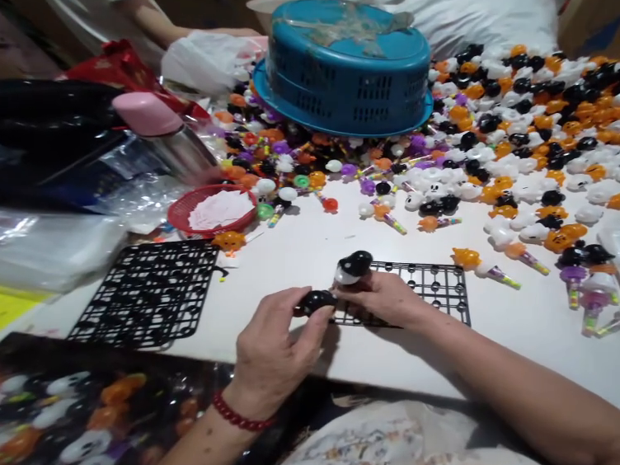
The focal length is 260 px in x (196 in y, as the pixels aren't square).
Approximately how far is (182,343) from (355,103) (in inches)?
22.12

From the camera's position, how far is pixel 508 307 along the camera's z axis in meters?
0.318

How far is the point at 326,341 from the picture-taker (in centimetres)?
35.5

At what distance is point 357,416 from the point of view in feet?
1.033

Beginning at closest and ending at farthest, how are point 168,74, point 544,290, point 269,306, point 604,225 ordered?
1. point 269,306
2. point 544,290
3. point 604,225
4. point 168,74

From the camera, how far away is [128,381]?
1.593 ft

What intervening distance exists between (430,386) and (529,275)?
25.8 centimetres

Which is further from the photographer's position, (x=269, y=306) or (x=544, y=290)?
(x=544, y=290)

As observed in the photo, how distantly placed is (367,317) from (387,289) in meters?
0.090

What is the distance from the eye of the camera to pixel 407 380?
0.300 meters

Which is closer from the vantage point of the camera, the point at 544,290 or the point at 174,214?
the point at 544,290

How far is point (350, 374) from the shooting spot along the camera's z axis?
1.061ft

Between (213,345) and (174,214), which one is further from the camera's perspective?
(174,214)

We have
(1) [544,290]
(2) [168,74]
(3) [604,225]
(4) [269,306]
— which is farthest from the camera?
(2) [168,74]

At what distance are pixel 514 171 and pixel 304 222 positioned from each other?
459mm

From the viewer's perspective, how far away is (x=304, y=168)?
537mm

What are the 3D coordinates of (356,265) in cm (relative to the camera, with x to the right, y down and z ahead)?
(5.6, 5.2, 30.4)

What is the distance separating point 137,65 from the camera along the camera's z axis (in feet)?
1.872

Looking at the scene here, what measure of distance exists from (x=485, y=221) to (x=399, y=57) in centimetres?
40.5

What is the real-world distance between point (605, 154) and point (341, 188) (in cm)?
62.2

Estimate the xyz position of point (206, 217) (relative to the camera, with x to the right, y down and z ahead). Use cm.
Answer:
(-17.5, -3.6, 53.9)

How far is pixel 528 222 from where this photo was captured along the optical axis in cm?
38.2

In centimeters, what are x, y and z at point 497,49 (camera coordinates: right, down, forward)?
(45.0, -59.8, 54.3)
